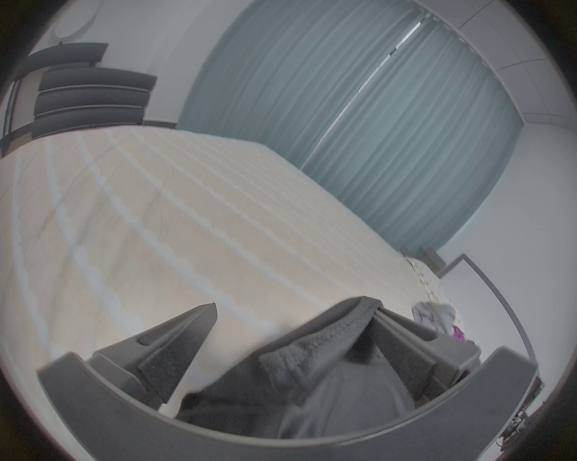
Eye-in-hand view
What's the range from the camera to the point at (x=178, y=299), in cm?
about 11.9 cm
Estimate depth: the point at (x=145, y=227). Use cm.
about 14.2 cm
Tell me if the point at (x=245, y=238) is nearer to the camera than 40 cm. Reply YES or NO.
YES
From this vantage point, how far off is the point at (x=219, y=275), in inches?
about 6.5 in
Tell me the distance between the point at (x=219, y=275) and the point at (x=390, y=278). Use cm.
about 59.9 cm
